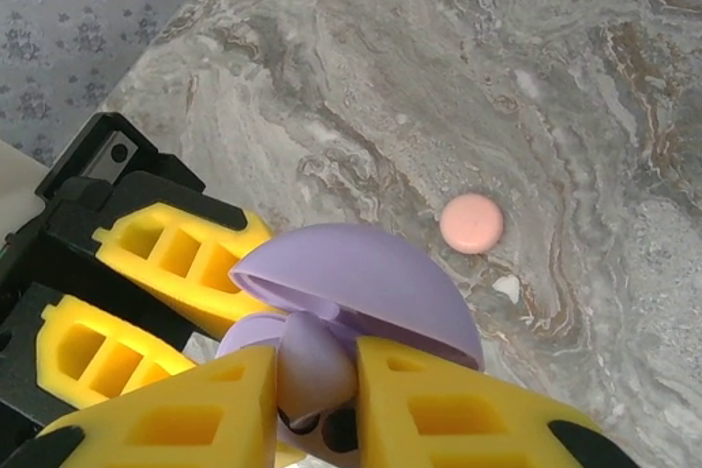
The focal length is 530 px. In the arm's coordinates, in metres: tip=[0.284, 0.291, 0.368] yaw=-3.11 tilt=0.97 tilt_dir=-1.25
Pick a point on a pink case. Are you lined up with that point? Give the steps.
Pink case: at (470, 223)
Going straight down, the gripper lands at: (314, 366)
Gap right in the image ≈ 0.000 m
Gap up in the image ≈ 0.138 m
Image right, in the arm's axes = (cos(yaw), sin(yaw)) = (cos(-3.11), sin(-3.11)) = (-1.000, -0.032)
Image up, in the arm's axes = (-sin(yaw), cos(yaw)) = (0.032, -1.000)
Move = gap right × image right + gap up × image up = 0.000 × (-1.000, -0.032) + 0.138 × (0.032, -1.000) = (0.004, -0.138) m
Target = tip + move = (0.284, 0.291) + (0.004, -0.138) = (0.288, 0.153) m
Distance to move = √(0.004² + (-0.138)²) = 0.138 m
Lined up (within 0.02 m)? 0.138 ≥ 0.02, so no
